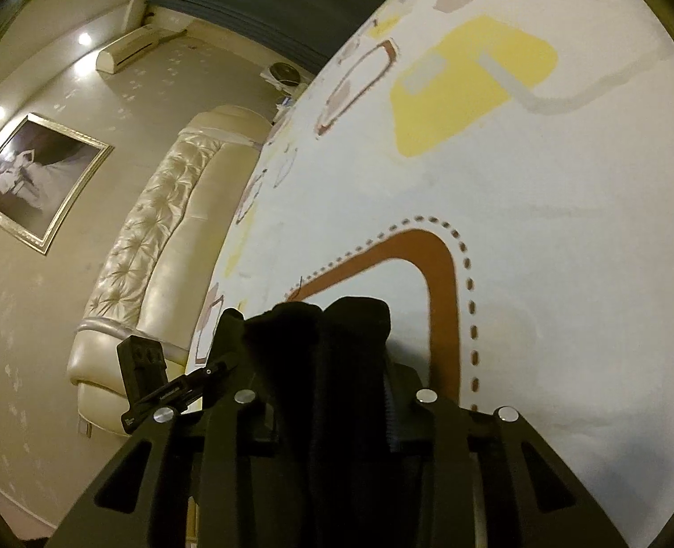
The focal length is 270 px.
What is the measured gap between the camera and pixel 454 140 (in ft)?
0.560

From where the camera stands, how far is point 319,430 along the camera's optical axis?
7.2 cm

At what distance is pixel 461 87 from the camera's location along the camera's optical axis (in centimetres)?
17.9

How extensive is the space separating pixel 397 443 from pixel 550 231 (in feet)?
0.356

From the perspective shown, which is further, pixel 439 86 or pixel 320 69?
pixel 320 69

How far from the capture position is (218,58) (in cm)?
206.4

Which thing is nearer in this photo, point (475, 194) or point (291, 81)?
point (475, 194)

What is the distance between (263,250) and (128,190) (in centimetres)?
147.0

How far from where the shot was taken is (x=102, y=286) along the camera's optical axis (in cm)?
93.1

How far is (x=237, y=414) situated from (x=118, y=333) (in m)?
1.181

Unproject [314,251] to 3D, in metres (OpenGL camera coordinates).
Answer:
(-0.025, 0.024, -0.301)

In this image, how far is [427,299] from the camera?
147mm

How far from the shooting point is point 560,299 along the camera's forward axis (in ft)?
0.274

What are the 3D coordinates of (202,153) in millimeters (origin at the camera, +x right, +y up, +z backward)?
(-800, 716, -1377)

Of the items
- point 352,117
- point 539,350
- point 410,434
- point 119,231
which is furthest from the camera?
point 119,231

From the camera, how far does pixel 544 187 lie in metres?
0.101

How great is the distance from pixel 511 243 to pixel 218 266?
1.095 metres

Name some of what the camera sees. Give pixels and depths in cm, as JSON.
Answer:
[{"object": "cream tufted headboard", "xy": [157, 238], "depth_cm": 110.5}, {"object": "white bedspread", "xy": [560, 255], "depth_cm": 8.8}]
